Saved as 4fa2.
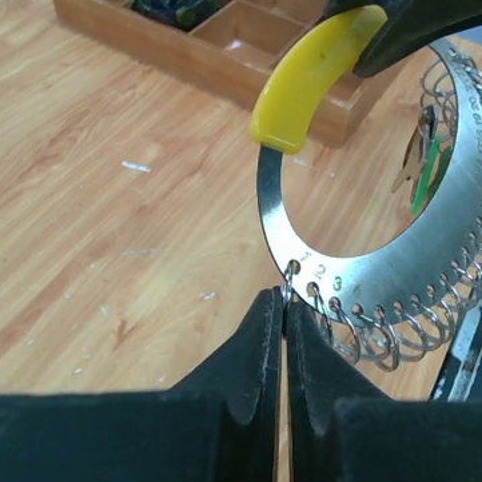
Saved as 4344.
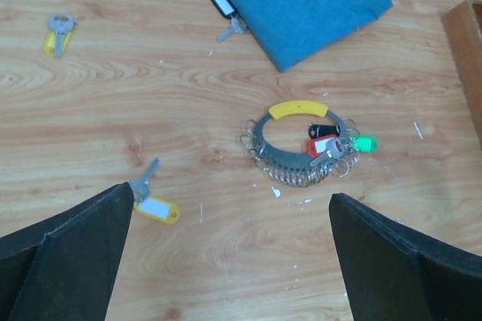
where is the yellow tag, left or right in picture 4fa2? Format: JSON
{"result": "right"}
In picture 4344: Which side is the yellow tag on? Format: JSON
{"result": "left"}
